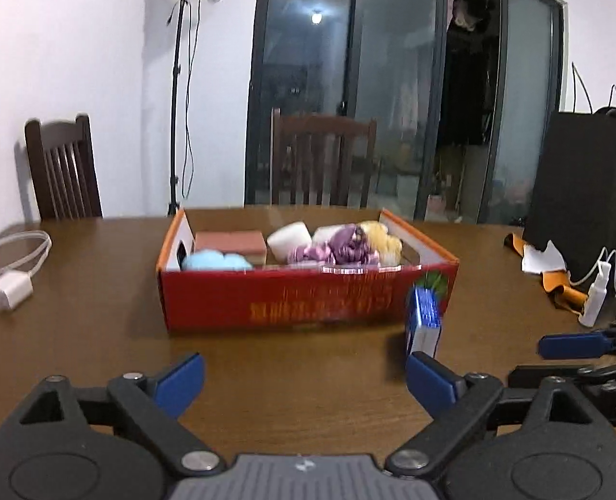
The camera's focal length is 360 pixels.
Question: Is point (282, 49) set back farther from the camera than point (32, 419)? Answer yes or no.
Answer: yes

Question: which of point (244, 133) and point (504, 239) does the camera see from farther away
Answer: point (244, 133)

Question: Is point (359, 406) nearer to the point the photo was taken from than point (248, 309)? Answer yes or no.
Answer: yes

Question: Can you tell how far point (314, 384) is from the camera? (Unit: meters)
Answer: 0.292

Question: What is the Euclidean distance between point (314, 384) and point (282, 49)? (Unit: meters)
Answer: 2.037

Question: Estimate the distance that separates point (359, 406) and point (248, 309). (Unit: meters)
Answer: 0.141

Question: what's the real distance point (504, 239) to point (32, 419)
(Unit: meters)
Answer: 0.869

